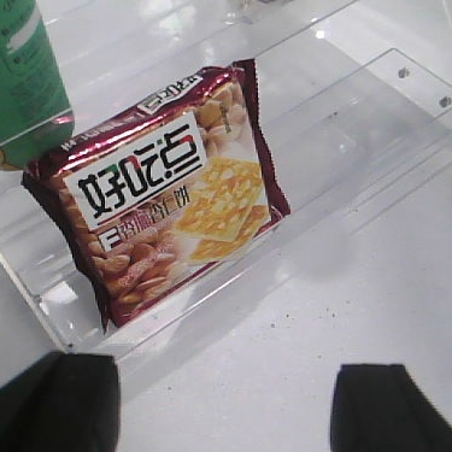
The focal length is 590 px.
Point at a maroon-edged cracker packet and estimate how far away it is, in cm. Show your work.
Position in the image: (158, 193)
Endpoints: (70, 246), (261, 137)
Size in pixels = √((261 − 70)² + (246 − 137)²) = 220 px
True size ≈ 13.4 cm
Depth = focal length × true size ÷ size in pixels = 590 × 13.4 ÷ 220 = 35.9 cm
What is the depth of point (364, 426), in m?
0.094
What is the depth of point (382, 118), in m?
0.488
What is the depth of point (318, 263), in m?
0.414
